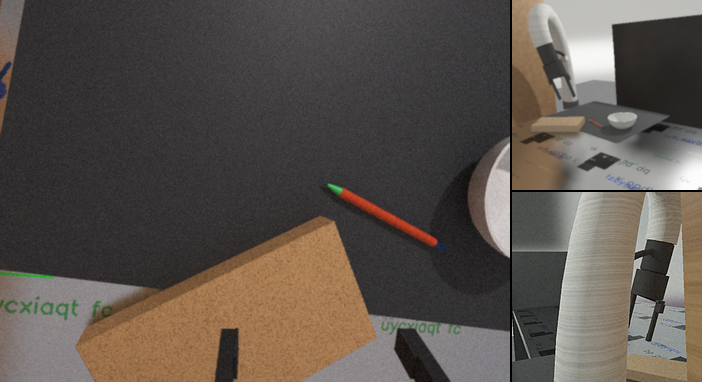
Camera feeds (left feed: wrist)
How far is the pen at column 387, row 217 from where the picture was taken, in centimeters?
The depth is 28.0 centimeters.
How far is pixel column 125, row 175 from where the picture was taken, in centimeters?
The depth is 23.7 centimeters.
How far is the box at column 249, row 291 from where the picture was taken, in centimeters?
The depth is 23.9 centimeters.
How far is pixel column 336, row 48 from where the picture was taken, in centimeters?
The depth is 26.4 centimeters.
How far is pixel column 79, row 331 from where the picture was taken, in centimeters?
The depth is 24.0 centimeters.
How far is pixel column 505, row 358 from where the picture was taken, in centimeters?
The depth is 33.6 centimeters.
